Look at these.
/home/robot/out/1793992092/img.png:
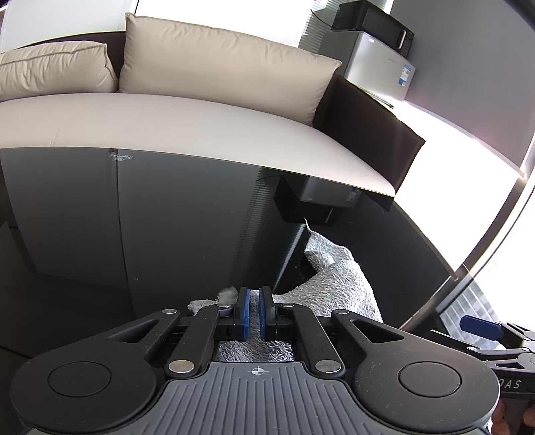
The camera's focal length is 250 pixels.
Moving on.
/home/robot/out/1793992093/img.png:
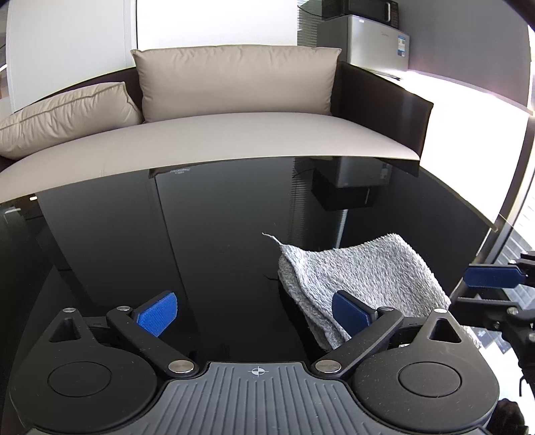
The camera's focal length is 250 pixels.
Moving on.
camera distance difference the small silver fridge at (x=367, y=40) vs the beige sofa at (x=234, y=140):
13 inches
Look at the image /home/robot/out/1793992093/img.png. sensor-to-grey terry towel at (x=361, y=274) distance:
8 inches
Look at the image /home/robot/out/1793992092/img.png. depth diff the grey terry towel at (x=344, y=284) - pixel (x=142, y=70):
-24 inches
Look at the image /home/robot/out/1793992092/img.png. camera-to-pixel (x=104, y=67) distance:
27 inches
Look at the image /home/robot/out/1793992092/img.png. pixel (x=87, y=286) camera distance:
6 inches
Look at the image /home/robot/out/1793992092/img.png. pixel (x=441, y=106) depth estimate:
38 inches
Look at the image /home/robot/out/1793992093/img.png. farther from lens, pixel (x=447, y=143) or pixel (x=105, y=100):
pixel (x=447, y=143)
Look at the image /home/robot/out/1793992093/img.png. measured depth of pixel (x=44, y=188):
19 inches
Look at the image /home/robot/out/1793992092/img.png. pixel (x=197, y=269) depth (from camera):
8 inches
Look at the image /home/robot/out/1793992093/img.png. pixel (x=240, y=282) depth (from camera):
9 inches
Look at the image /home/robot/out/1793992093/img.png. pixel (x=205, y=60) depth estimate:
35 inches
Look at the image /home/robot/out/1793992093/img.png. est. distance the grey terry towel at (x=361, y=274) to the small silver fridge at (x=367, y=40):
60 inches
